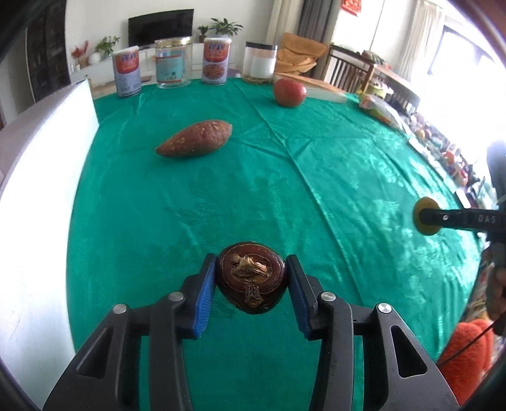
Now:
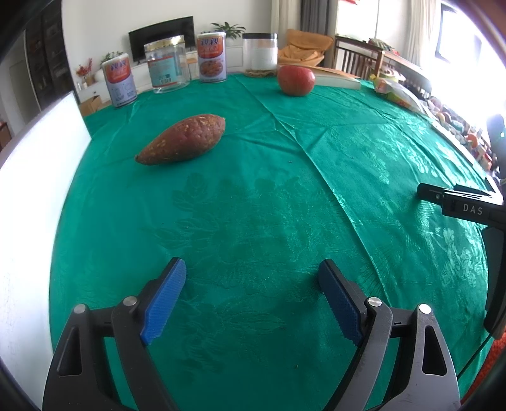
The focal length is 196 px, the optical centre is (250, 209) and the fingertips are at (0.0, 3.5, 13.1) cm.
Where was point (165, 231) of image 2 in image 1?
[185, 211]
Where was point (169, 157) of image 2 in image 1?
[185, 152]
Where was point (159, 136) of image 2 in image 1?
[178, 134]
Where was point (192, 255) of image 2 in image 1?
[208, 230]
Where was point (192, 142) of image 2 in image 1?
[207, 143]
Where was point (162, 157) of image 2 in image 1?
[180, 152]
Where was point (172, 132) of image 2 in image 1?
[190, 132]
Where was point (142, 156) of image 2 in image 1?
[162, 148]
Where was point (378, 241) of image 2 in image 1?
[344, 229]
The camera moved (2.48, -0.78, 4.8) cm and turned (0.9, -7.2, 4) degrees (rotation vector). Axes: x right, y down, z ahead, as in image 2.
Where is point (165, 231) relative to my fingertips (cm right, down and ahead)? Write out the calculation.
Same point in image 1: (185, 211)
Lens distortion: small
Corrected for the turn = (185, 211) rotated by (-0.9, 7.2, -4) degrees = (212, 218)
Parallax in x = 212 - 165 = 47 px
Pixels from centre = 212 - 250 = -38 px
Depth = (focal length * move right - pixels from centre * move ahead) / parallax = (196 * 2.48 - (-38) * 4.8) / 47 = (486.08 - (-182.4)) / 47 = 668.48 / 47 = 14.2 cm
Right of the camera: about -6.6 cm
Down from the camera: about 1.7 cm
From the fingertips = (right, down, depth) - fingertips = (-6.6, 1.7, 14.2) - (0.0, 3.5, 13.1) = (-6.6, -1.8, 1.1) cm
Is that point where the fingertips would close? no
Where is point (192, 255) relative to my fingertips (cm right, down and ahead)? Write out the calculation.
Same point in image 1: (208, 230)
Lens distortion: small
Corrected for the turn = (208, 230) rotated by (-0.9, 7.2, -4) degrees = (235, 235)
Parallax in x = 235 - 192 = 43 px
Pixels from centre = 235 - 250 = -15 px
Depth = (focal length * move right - pixels from centre * move ahead) / parallax = (196 * 2.48 - (-15) * 4.8) / 43 = (486.08 - (-72)) / 43 = 558.08 / 43 = 13.0 cm
Right of the camera: about -4.1 cm
Down from the camera: about 3.2 cm
From the fingertips = (right, down, depth) - fingertips = (-4.1, 3.2, 13.0) - (0.0, 3.5, 13.1) = (-4.1, -0.3, -0.1) cm
Is that point where the fingertips would close? maybe
